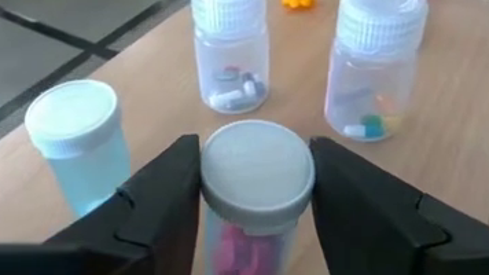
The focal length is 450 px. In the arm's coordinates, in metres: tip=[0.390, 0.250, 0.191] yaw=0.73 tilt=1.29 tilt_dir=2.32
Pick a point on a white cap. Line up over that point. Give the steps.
White cap: pixel (256, 158)
Going straight down, the gripper lands at: (262, 158)
Error right in the image ≈ -0.002 m
Error up in the image ≈ -0.006 m
Image right, in the arm's axes = (cos(yaw), sin(yaw)) = (cos(0.73), sin(0.73)) = (0.745, 0.667)
Image up, in the arm's axes = (-sin(yaw), cos(yaw)) = (-0.667, 0.745)
Move = error right × image right + error up × image up = -0.002 × (0.745, 0.667) + (-0.006) × (-0.667, 0.745) = (0.003, -0.006) m
Goal = tip + move = (0.390, 0.250) + (0.003, -0.006) = (0.393, 0.244) m
Distance to move = √(0.003² + (-0.006)²) = 0.007 m
Lined up to begin with (within 0.02 m)? 0.007 < 0.02, so yes
